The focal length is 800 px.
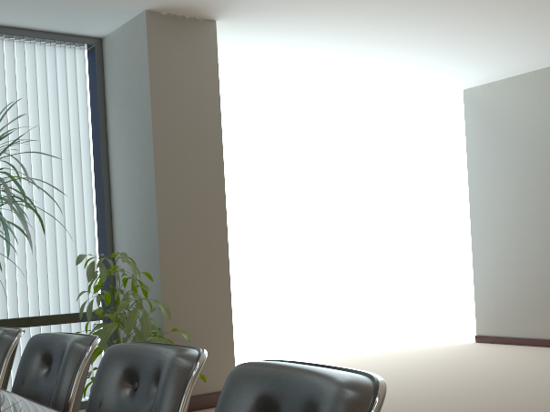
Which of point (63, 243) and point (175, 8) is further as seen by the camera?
point (63, 243)

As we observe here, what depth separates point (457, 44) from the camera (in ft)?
24.7

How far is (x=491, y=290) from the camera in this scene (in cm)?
926

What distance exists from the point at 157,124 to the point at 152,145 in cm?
17

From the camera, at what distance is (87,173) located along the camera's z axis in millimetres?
6805

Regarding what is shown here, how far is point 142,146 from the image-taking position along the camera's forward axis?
20.5ft

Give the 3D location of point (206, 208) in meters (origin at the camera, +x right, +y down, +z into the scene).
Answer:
(-0.53, 0.03, 6.31)

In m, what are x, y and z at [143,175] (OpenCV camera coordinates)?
(-1.00, -0.23, 6.26)

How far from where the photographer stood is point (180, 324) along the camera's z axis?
609 centimetres

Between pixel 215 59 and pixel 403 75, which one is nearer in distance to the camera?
pixel 215 59

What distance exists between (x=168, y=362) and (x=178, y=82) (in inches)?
164

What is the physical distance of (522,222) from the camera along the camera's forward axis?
29.2 ft

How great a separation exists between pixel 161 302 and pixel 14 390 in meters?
2.19

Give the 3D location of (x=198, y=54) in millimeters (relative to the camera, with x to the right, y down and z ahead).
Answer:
(-587, -1178, 6397)

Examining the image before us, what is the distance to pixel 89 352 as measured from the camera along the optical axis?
3.02 metres

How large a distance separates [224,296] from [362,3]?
2.51 meters

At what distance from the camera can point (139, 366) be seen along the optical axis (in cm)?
262

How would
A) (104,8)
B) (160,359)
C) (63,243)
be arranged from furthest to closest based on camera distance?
1. (63,243)
2. (104,8)
3. (160,359)

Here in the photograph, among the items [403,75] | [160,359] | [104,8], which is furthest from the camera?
[403,75]

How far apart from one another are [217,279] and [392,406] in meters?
1.67

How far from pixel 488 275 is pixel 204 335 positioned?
4351mm

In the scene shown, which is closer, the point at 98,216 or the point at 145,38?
the point at 145,38

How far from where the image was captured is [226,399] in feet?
6.55
